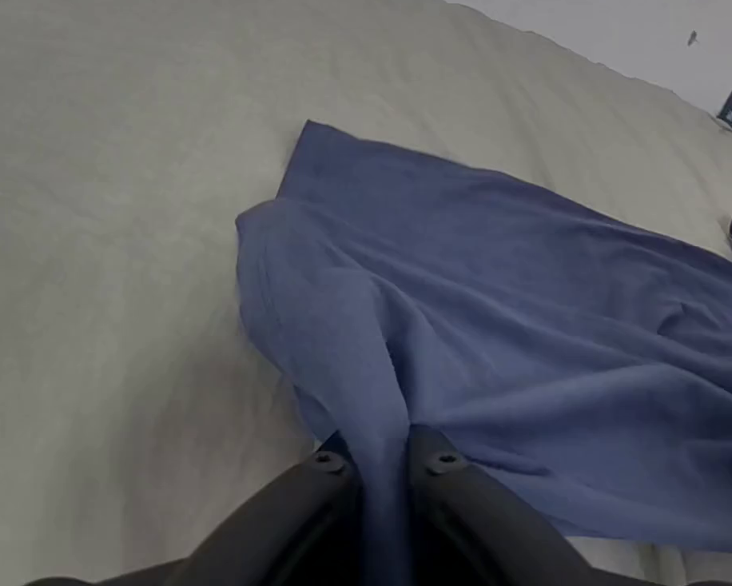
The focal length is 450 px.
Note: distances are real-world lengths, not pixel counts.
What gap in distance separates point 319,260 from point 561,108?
0.463 m

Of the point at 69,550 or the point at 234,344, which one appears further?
the point at 234,344

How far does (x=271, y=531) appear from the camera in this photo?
7.1 cm

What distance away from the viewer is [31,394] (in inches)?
6.05

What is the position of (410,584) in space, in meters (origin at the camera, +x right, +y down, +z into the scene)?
(0.009, 0.063, 0.085)

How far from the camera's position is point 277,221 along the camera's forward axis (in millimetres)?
234

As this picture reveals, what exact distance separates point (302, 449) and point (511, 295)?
0.466 ft

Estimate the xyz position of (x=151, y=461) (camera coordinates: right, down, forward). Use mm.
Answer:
(-82, 67, 157)

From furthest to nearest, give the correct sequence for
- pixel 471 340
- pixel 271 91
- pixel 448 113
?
1. pixel 448 113
2. pixel 271 91
3. pixel 471 340

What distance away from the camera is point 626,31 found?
0.877 meters

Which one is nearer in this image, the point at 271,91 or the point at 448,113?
the point at 271,91

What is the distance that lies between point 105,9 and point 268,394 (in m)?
0.439

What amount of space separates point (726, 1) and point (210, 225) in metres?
1.331

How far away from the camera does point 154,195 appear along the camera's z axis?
9.27 inches

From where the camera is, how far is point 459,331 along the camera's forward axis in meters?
0.216

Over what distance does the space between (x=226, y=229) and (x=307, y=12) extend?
38.3cm

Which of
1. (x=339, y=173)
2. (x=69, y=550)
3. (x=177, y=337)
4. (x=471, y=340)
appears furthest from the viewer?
(x=339, y=173)

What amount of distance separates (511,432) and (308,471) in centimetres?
11.5

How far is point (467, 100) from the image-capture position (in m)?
0.428

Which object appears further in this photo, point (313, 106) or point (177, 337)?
point (313, 106)

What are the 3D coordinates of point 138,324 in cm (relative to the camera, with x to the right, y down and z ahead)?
(-10.2, 1.6, 18.9)

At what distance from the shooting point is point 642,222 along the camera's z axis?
377 millimetres

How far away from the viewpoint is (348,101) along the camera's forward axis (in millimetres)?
354
